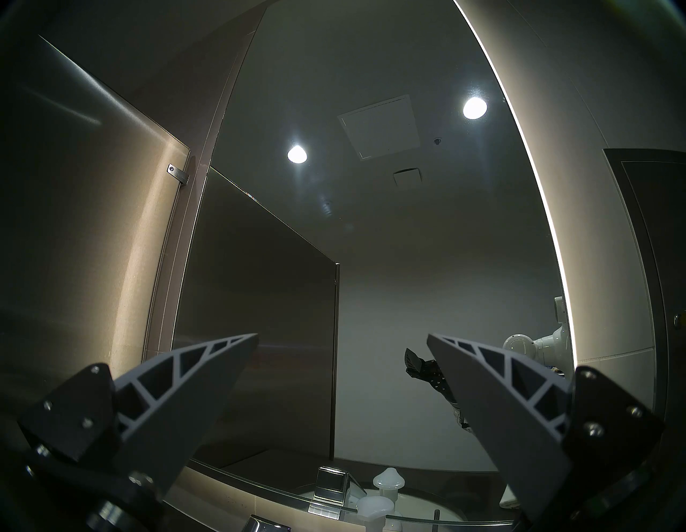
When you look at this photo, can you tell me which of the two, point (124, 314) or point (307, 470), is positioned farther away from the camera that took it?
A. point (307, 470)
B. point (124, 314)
A
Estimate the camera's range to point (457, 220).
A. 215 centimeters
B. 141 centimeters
A
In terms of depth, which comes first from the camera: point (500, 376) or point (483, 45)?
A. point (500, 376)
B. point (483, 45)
A
